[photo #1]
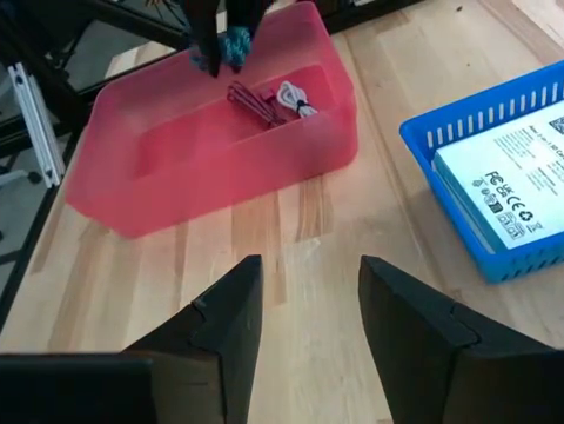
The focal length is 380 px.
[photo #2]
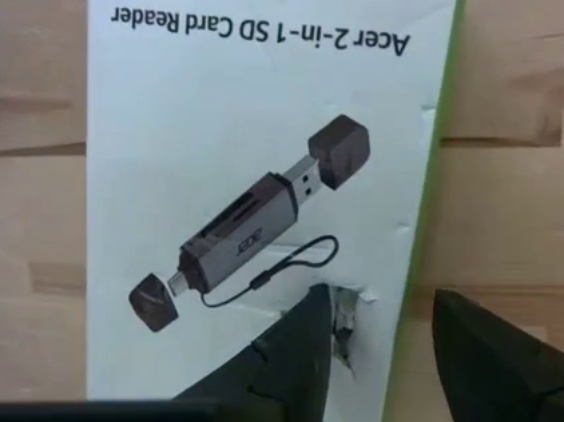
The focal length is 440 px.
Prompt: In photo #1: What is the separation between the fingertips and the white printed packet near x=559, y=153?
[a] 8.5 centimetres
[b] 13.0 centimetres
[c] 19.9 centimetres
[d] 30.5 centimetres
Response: [c]

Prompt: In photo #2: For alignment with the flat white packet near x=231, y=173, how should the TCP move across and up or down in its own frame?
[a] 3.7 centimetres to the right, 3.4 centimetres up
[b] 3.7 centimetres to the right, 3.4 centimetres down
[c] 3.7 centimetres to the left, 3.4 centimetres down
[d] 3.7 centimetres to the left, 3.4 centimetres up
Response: [d]

